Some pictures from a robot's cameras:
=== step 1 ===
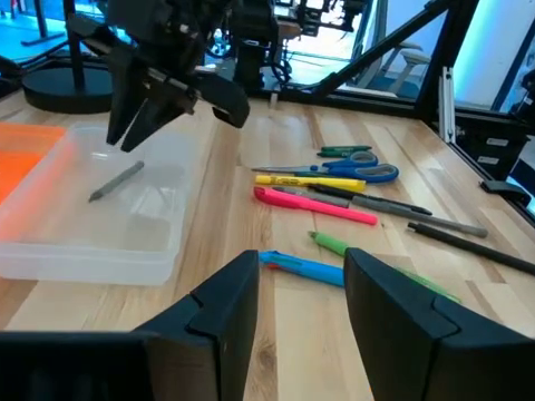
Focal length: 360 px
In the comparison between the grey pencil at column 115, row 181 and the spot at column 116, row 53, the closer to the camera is the spot at column 116, row 53.
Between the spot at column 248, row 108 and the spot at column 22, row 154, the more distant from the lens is the spot at column 22, row 154.
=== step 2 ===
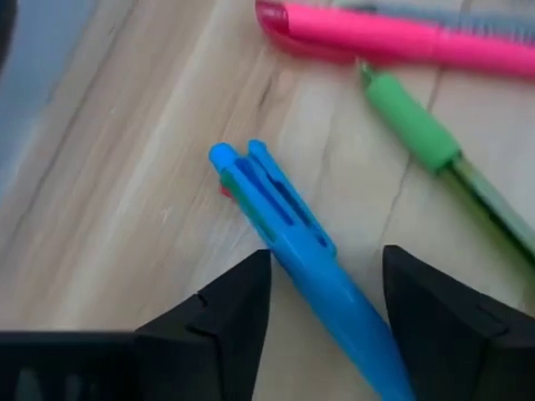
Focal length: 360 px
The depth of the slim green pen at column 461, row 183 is 3.7 inches.
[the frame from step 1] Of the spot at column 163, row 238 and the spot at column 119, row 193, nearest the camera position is the spot at column 163, row 238.
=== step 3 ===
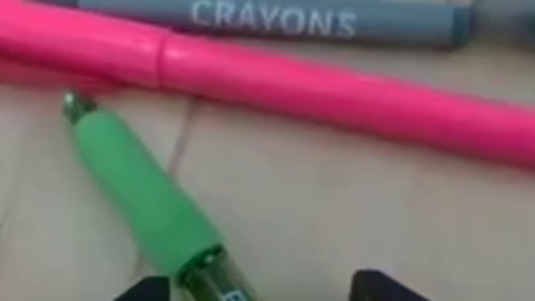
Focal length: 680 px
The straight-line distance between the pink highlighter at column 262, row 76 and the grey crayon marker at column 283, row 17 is 0.5 inches.
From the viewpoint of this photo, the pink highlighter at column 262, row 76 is 4.6 inches away.
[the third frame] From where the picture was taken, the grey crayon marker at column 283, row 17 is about 4.9 inches away.
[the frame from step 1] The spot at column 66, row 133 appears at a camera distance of 15.2 inches.
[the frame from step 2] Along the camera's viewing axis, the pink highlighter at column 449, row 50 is 4.0 inches out.
